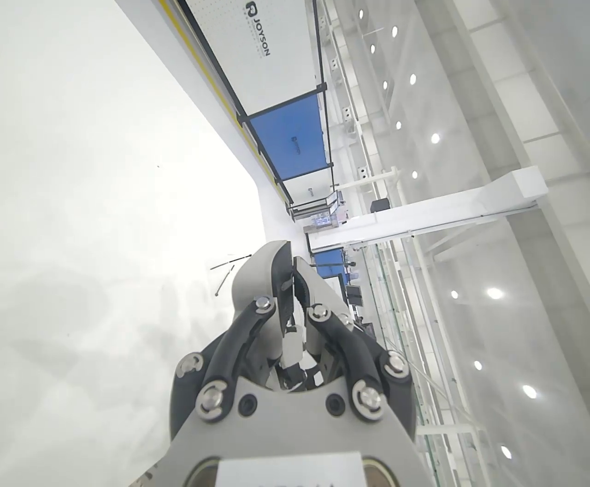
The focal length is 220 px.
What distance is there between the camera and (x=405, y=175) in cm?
408.4

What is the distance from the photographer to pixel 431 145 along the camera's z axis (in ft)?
11.024

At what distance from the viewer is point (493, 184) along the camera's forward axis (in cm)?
237.6

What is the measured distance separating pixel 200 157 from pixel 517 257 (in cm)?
365.8

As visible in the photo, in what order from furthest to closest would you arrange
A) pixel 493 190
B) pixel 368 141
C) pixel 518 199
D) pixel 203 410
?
pixel 368 141, pixel 493 190, pixel 518 199, pixel 203 410

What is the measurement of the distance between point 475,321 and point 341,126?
168.04 inches

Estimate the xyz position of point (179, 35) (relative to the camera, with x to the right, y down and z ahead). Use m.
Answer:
(-0.796, -1.579, 1.433)

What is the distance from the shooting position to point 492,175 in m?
2.517

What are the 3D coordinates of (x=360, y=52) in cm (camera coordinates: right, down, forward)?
(145.6, -424.5, 425.5)

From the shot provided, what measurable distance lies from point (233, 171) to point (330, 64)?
5.093m

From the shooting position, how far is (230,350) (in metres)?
0.074

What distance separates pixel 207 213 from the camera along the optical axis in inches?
16.08

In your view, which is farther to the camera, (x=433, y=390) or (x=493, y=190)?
(x=433, y=390)

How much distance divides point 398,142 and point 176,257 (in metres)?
4.982

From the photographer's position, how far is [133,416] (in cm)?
20.2

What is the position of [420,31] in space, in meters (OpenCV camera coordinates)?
(1.963, -3.412, 2.997)

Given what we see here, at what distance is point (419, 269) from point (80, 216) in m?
4.949

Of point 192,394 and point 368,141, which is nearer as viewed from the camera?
point 192,394

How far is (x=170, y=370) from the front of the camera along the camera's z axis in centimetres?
25.7

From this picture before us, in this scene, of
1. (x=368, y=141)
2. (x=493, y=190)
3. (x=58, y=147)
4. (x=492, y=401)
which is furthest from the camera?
(x=368, y=141)

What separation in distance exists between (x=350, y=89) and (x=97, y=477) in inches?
218.76

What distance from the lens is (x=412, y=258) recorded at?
14.142ft

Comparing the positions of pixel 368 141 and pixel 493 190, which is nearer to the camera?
pixel 493 190
